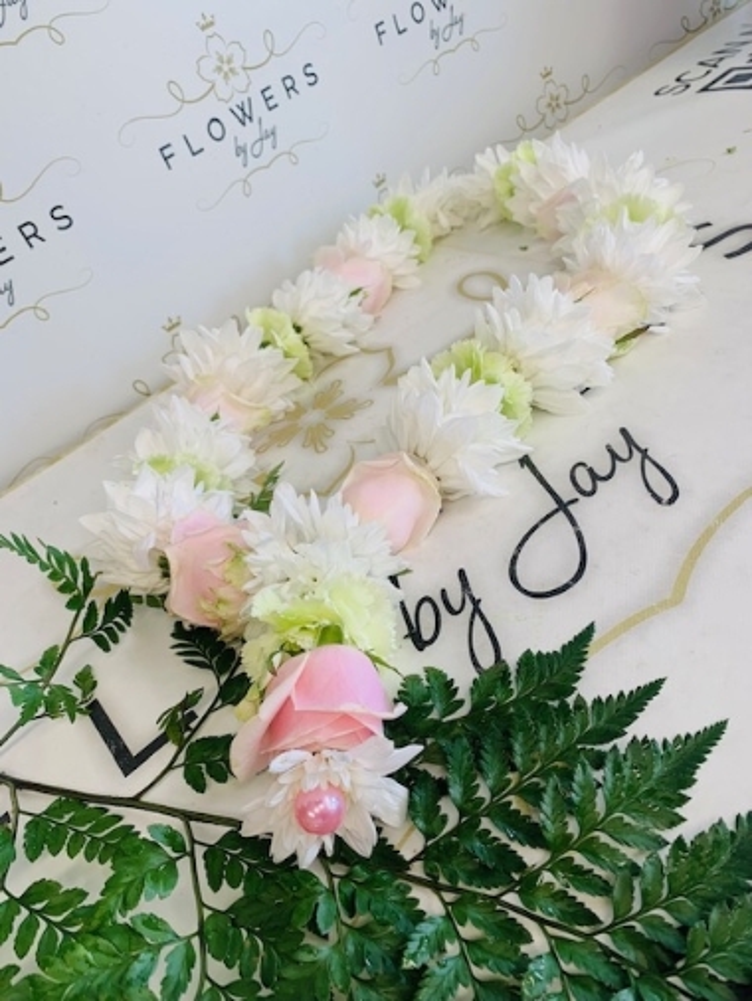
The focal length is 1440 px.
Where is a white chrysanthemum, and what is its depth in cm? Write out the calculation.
Pixel: (341, 778)
Edges: (242, 827), (420, 750)
Size in pixels = sqrt((420 - 242)^2 + (827 - 750)^2) = 194 px
Physical size: about 6.3 cm
Distance = focal length * physical size / size in pixels = 1440 * 6.3 / 194 = 46.8 cm
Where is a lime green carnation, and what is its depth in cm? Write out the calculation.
Pixel: (329, 616)
Edges: (252, 610), (392, 620)
Size in pixels = sqrt((392 - 252)^2 + (620 - 610)^2) = 140 px
Physical size: about 4.9 cm
Distance = focal length * physical size / size in pixels = 1440 * 4.9 / 140 = 50.4 cm
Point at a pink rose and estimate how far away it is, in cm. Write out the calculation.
Pixel: (313, 709)
Edges: (230, 754), (378, 675)
Size in pixels = sqrt((378 - 230)^2 + (754 - 675)^2) = 168 px
Physical size: about 5.6 cm
Distance = focal length * physical size / size in pixels = 1440 * 5.6 / 168 = 48.0 cm
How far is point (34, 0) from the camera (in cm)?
64.5
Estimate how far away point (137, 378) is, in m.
0.750
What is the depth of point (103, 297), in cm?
71.7
